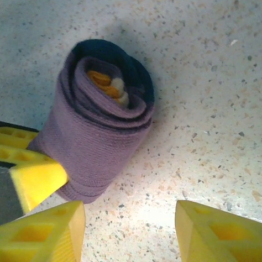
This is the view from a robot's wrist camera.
Work out where to send the fingers, relative to themselves, to reach the socks at pixel (x=99, y=132). (Unit: inches) Use a full sentence. The arm brings its fingertips to the socks at pixel (x=99, y=132) by translating the gripper 0.6 in left, 0.9 in up and 1.2 in forward.
